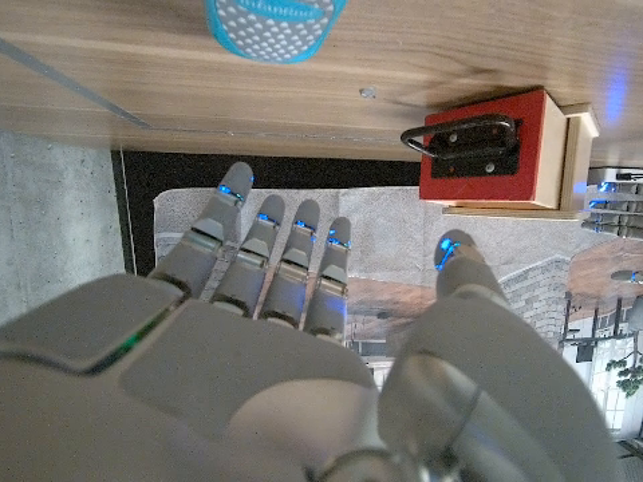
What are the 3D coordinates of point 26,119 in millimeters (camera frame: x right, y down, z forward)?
(-397, -151, 418)

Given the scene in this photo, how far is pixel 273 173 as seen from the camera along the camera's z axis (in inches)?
28.06

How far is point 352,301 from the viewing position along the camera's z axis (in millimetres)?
743

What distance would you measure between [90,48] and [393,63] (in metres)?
0.212

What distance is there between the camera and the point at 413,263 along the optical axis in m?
0.753

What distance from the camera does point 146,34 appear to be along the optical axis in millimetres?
191

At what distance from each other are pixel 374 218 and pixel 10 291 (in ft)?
2.223

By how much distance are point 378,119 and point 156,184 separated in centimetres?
55.9

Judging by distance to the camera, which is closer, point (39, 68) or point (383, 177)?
point (39, 68)

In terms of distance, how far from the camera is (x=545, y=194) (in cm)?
28.6

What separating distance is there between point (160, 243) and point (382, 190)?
0.510m

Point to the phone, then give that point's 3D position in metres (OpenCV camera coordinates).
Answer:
[276, 27], at (-0.017, -0.074, 0.114)

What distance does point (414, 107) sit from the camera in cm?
32.3

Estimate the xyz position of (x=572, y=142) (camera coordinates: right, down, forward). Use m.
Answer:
(0.269, -0.097, 0.310)

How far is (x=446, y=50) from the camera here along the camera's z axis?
0.653 ft

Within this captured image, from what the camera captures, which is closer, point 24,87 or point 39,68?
point 39,68

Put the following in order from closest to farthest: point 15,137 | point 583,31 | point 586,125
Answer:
point 583,31, point 586,125, point 15,137

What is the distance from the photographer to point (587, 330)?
0.850m
